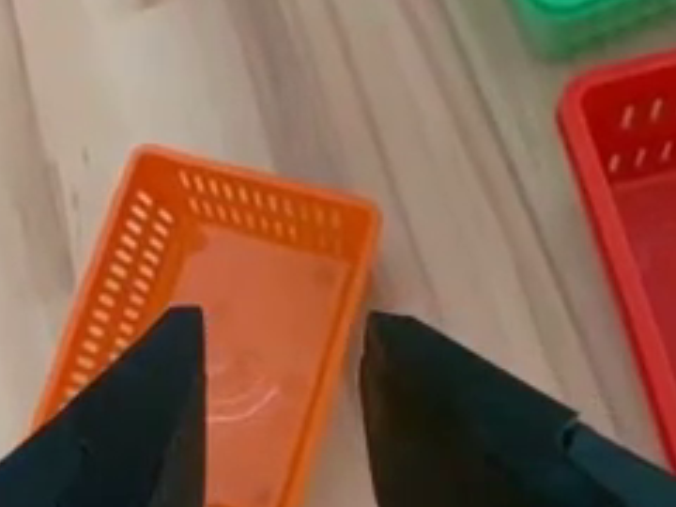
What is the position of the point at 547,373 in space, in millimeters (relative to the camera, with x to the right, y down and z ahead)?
(89, 51, 419)

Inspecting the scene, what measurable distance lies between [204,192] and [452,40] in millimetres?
147

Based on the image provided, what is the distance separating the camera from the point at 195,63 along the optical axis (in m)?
0.468

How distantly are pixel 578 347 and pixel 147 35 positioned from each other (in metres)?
0.263

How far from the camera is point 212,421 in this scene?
0.420 m

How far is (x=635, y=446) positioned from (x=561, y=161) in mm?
128

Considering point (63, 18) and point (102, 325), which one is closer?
point (102, 325)

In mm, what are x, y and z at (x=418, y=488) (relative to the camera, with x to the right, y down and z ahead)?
(7, 22, 89)

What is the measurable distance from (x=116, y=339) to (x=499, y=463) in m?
0.361

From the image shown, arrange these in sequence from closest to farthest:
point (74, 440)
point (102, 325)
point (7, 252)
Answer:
1. point (74, 440)
2. point (102, 325)
3. point (7, 252)

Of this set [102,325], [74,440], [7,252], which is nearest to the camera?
[74,440]

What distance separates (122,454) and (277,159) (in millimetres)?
388

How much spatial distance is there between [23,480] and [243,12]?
43.4cm

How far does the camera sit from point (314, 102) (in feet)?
1.499

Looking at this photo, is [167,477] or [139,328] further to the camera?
[139,328]

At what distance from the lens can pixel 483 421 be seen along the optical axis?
3.11 inches

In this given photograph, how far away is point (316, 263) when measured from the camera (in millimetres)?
436

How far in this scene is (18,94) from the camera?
47.1cm

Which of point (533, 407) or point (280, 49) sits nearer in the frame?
point (533, 407)

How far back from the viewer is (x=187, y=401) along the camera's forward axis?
3.19 inches

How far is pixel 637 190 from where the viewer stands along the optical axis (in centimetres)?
40.0

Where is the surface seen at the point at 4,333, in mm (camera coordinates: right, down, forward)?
(-166, 40, 439)

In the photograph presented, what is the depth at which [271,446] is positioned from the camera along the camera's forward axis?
41.6 centimetres
